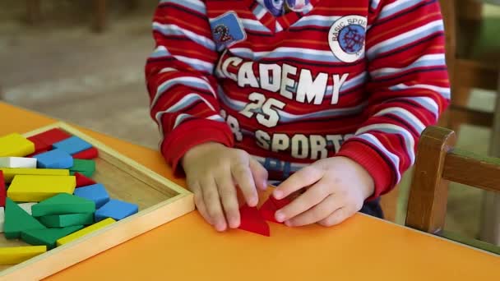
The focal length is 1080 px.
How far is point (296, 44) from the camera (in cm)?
125.2
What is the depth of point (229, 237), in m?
1.003
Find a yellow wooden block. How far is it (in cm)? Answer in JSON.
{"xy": [39, 187], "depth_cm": 102.4}
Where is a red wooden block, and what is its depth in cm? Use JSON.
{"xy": [52, 136], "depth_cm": 114.4}
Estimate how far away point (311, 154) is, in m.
1.301
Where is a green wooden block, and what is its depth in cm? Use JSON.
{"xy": [63, 205], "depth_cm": 98.4}
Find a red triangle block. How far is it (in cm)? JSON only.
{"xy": [272, 208], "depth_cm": 104.7}
